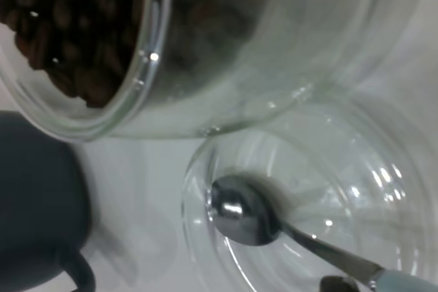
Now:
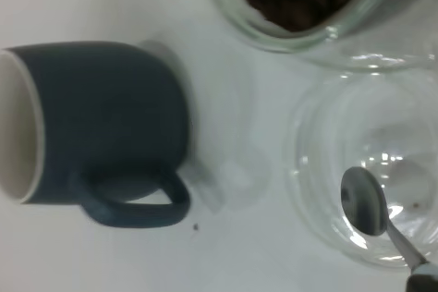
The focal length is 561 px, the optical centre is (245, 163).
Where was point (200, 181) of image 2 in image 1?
[110, 251]
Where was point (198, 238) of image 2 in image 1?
out of view
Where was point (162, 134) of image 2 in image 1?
[51, 210]
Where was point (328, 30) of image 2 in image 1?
[118, 108]
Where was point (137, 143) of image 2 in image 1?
[19, 229]
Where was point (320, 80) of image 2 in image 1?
[202, 128]
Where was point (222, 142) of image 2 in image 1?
[123, 207]
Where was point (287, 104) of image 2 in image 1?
[176, 158]
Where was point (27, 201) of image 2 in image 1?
out of view
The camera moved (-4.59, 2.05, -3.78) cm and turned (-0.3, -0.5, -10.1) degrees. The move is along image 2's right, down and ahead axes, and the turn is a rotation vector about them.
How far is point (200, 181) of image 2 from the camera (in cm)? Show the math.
Match in image 1: (110, 251)
Lens distortion: small
With the camera's turn undone = (110, 251) rotated by (0.3, 0.5, 10.1) degrees = (102, 223)
Disparity in x = 102 - 200 = -98 px
Pixels from centre = 102 - 245 = -143 px
Depth = (focal length * move right - pixels from centre * move ahead) / disparity = (561 * (-4.59) - (-143) * (-3.78)) / (-98) = (-2574.99 - 540.54) / (-98) = -3115.53 / (-98) = 31.8 cm
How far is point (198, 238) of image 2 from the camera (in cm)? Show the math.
Match in image 1: out of view, so can't triangulate
Depth by eye ≈ 33.0 cm
